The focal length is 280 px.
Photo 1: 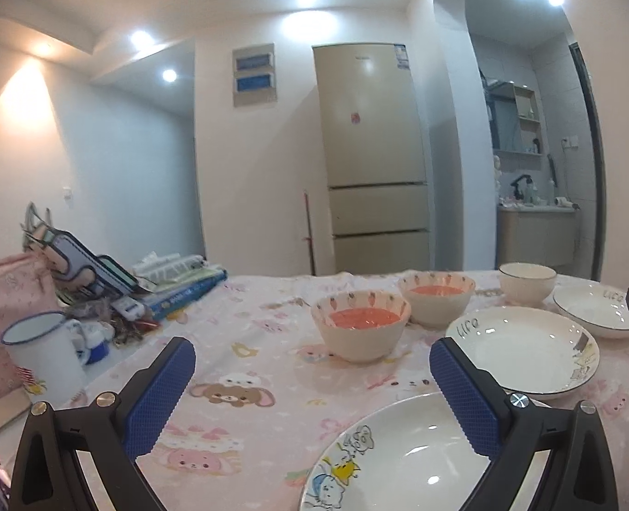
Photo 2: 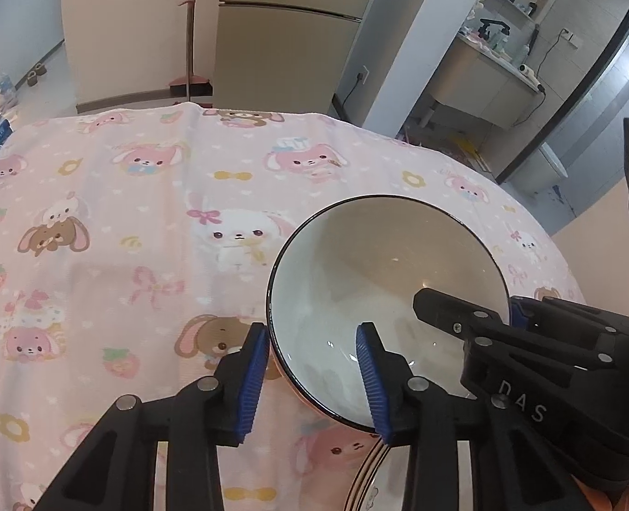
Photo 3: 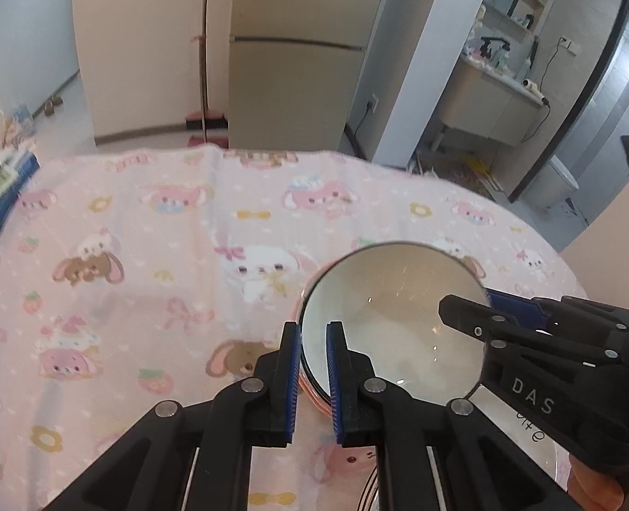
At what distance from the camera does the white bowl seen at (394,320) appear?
Roughly 0.18 m.
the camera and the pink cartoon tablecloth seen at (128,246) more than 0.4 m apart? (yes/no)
No.
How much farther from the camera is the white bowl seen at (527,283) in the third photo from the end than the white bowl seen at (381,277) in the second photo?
0.20 m.
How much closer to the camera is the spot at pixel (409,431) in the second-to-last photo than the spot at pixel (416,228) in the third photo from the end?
1.35 m.
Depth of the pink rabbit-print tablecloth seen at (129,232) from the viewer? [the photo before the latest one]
Roughly 0.20 m.
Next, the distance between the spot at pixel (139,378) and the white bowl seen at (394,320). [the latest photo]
Roughly 0.20 m.
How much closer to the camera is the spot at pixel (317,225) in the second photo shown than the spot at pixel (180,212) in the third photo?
0.14 m.
